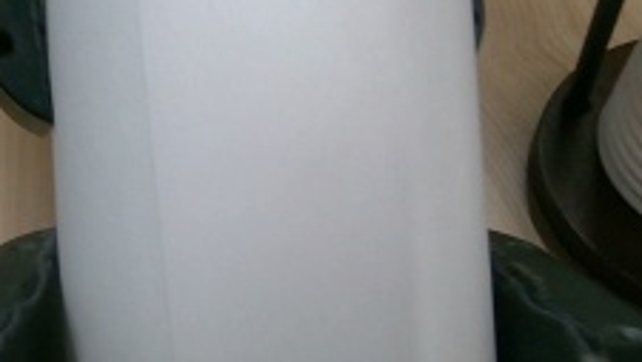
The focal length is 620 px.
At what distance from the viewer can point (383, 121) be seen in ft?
0.240

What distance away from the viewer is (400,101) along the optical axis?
7.5 cm

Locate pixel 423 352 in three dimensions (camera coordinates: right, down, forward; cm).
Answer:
(1.2, 2.0, 7.3)

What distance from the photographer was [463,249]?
7.9 cm

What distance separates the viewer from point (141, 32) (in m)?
0.070

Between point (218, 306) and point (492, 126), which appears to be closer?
point (218, 306)

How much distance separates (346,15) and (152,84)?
0.023 metres

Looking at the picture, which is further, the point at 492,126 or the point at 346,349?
the point at 492,126

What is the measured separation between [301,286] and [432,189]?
0.065ft

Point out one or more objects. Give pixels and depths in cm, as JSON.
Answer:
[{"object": "cup", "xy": [269, 223], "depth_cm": 6.8}]

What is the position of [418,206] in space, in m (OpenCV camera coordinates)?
(0.011, 0.003, 0.074)

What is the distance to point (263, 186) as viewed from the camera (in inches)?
2.69

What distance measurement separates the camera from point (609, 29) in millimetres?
195

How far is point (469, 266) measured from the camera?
7.9 centimetres

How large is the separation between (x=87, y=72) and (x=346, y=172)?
1.31 inches

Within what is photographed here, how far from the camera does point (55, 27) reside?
7.8 centimetres

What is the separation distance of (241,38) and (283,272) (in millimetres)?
26

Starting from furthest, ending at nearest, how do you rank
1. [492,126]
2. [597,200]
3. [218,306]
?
[492,126] > [597,200] > [218,306]
